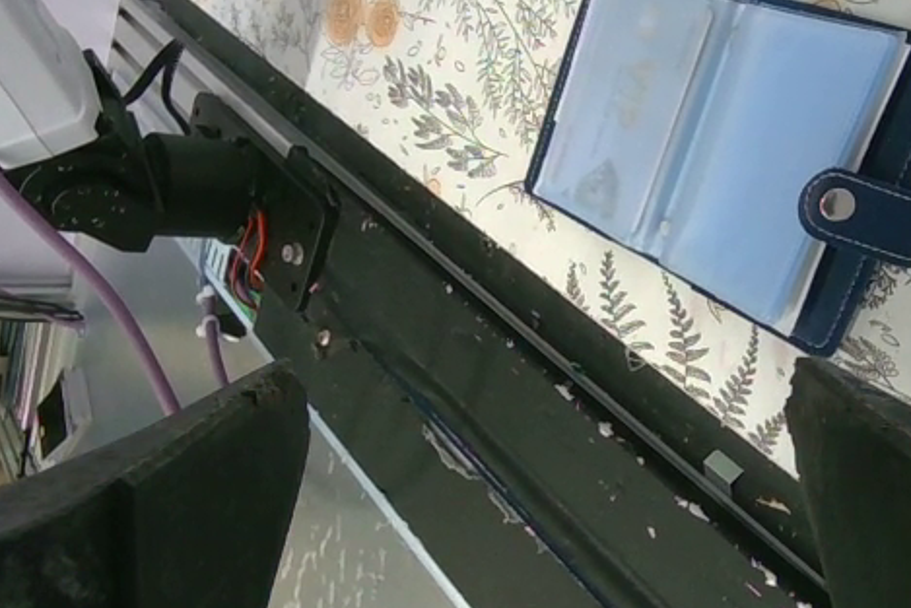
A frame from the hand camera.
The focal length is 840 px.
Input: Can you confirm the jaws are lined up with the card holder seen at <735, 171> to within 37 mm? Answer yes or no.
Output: No
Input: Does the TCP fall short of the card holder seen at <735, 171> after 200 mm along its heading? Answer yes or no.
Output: No
